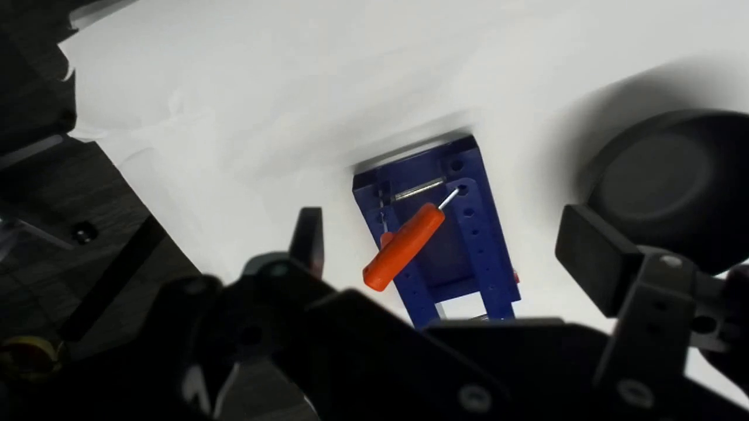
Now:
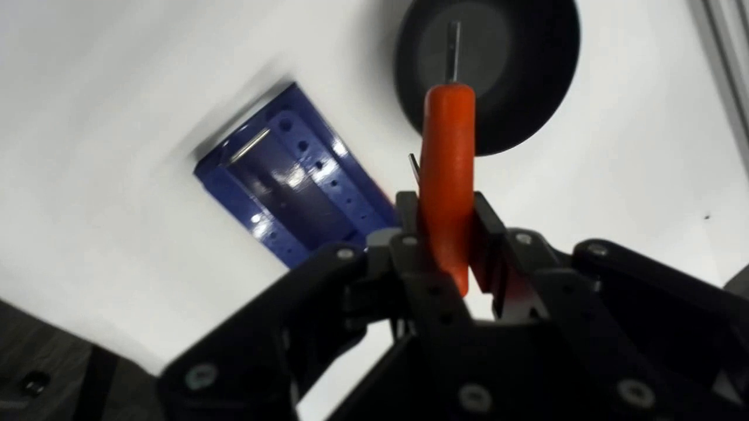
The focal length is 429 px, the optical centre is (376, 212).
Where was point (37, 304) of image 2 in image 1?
[165, 233]
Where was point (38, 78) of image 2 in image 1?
[260, 55]
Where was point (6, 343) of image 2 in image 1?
[74, 189]
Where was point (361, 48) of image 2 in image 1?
[552, 133]
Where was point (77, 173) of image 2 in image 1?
[250, 143]
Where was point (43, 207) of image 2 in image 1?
[208, 159]
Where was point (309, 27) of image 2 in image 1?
[515, 98]
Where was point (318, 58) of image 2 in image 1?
[507, 127]
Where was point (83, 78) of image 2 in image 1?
[297, 67]
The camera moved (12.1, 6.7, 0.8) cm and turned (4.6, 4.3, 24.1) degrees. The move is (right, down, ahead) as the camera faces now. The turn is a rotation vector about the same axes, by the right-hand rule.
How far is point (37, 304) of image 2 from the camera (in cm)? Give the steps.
In image 1: (165, 233)
Lens distortion: small
With the camera's turn undone = (165, 233) rotated by (-4.6, -4.3, -24.1) degrees = (157, 365)
Shift in x = 157 - 37 = 120 px
Pixels from centre = 157 - 376 = -219 px
Depth = (focal length * move right - pixels from centre * move ahead) / shift = (429 * 12.1 - (-219) * 0.8) / 120 = (5190.9 - (-175.2)) / 120 = 5366.1 / 120 = 44.7 cm
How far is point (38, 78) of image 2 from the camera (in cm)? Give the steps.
In image 1: (260, 55)
Lens distortion: small
With the camera's turn undone = (260, 55) rotated by (-4.6, -4.3, -24.1) degrees = (180, 156)
Shift in x = 180 - 38 = 142 px
Pixels from centre = 180 - 376 = -196 px
Depth = (focal length * move right - pixels from centre * move ahead) / shift = (429 * 12.1 - (-196) * 0.8) / 142 = (5190.9 - (-156.8)) / 142 = 5347.7 / 142 = 37.7 cm
